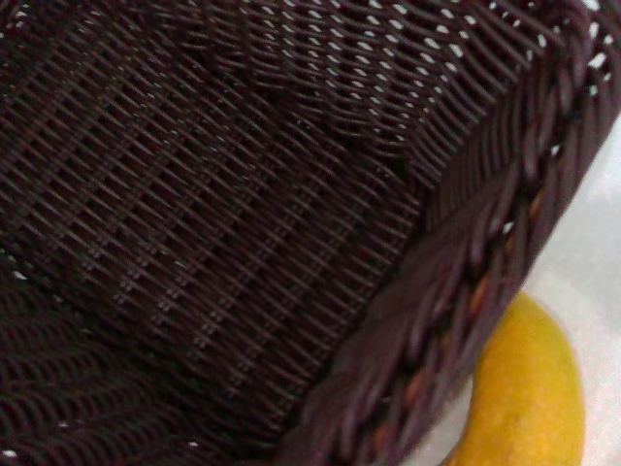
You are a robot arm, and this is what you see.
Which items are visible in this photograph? A woven basket and a rounded, fruit-like object are visible on a pale surface.
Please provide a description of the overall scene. The image offers a close view into an empty woven basket with a braided rim, which fills most of the frame. A smooth, rounded object resembling a fruit lies outside the basket at the lower right, partly hidden by the rim. The surface beneath is pale, and the image is somewhat blurred.
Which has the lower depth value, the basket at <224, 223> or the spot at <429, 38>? The spot at <429, 38>, by the look of it.
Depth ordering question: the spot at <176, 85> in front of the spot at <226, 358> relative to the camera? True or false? False.
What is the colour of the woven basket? The woven basket is dark brown.
